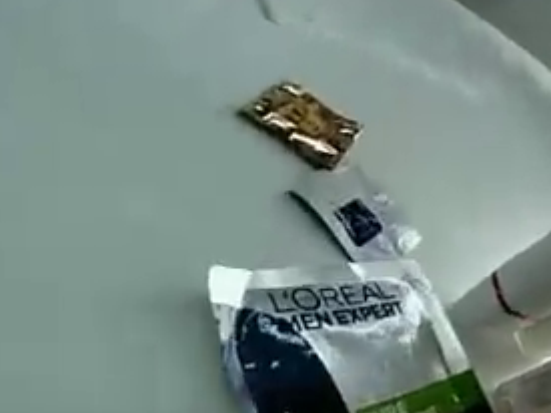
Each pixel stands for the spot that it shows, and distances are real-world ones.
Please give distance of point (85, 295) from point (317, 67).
Roughly 24.0 centimetres.
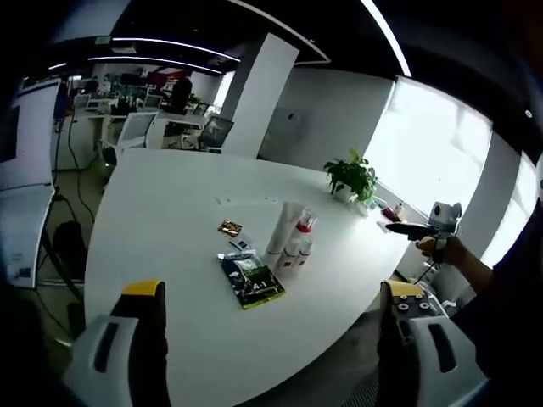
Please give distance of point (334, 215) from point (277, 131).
Roughly 328.6 centimetres.
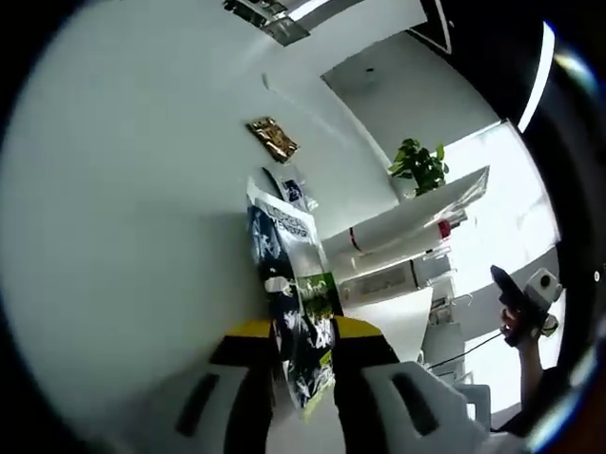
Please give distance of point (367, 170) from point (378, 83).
Roughly 290.3 centimetres.
